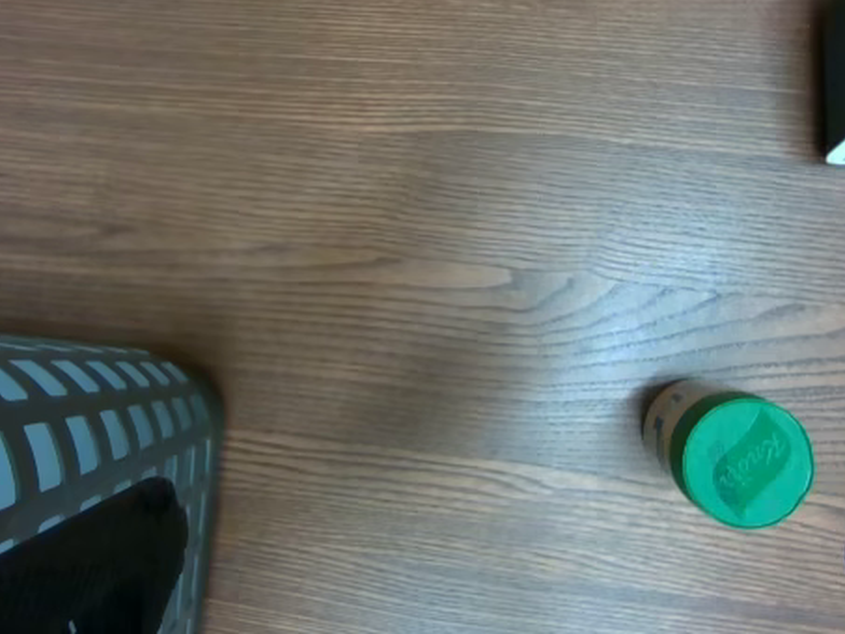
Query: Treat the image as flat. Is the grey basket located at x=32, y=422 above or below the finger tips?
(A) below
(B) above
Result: (B) above
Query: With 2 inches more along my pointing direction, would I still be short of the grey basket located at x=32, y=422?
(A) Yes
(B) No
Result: (A) Yes
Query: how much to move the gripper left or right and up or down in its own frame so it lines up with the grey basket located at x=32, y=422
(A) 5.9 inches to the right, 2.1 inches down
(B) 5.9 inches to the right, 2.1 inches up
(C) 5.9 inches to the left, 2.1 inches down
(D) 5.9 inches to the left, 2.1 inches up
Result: (C) 5.9 inches to the left, 2.1 inches down
